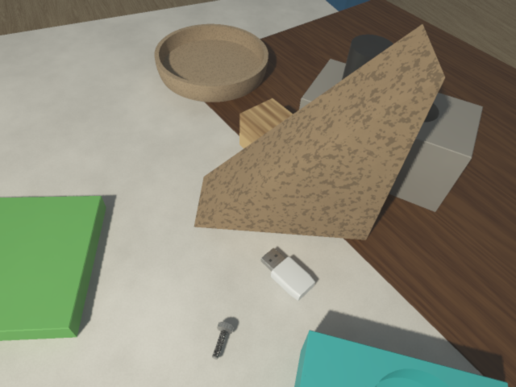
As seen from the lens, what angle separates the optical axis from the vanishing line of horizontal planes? 51°
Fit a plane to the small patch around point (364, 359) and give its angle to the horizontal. 0°
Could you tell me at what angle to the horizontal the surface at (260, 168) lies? 48°
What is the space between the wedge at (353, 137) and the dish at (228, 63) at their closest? 9.1 cm
